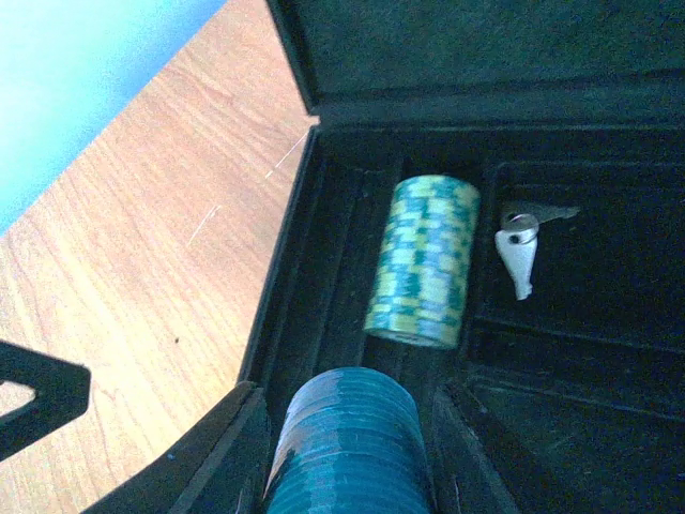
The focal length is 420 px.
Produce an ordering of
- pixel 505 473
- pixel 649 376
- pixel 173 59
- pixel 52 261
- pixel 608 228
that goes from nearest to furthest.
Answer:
1. pixel 505 473
2. pixel 649 376
3. pixel 608 228
4. pixel 52 261
5. pixel 173 59

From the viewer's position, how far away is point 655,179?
7.01 inches

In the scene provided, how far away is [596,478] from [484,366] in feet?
0.183

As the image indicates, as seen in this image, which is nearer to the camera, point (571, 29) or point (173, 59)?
point (571, 29)

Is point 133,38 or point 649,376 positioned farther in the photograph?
point 133,38

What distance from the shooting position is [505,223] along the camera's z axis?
0.200m

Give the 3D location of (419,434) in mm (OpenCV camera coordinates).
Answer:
(18, 42, 99)

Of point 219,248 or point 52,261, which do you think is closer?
point 219,248

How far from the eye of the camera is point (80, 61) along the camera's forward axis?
362 mm

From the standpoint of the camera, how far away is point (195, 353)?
9.81 inches

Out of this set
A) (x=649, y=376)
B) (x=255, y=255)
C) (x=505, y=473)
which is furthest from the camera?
(x=255, y=255)

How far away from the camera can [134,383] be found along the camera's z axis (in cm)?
25.9

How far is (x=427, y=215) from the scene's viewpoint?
176 millimetres

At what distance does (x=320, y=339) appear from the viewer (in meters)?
0.216

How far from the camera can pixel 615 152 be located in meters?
0.174

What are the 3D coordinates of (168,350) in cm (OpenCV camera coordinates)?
(-10.8, 5.8, 25.7)

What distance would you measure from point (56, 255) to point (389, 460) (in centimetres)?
34.4

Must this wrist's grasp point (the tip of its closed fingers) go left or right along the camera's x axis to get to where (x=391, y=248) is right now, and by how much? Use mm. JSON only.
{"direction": "right", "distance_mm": 20}

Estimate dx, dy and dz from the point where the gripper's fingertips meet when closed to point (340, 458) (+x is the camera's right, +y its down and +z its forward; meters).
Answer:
(-0.001, 0.005, -0.016)

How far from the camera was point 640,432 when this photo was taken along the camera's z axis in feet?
0.513

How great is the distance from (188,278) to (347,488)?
0.734ft

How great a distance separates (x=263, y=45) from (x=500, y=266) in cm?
25.0

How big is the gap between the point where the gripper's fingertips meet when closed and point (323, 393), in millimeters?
9

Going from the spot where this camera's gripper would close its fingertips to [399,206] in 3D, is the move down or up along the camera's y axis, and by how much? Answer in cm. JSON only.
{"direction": "up", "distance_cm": 5.6}

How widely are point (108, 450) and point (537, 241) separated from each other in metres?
0.268

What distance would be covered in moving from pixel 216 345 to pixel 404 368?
0.378 feet

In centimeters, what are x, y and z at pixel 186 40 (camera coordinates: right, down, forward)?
(-15.2, -21.0, 40.4)
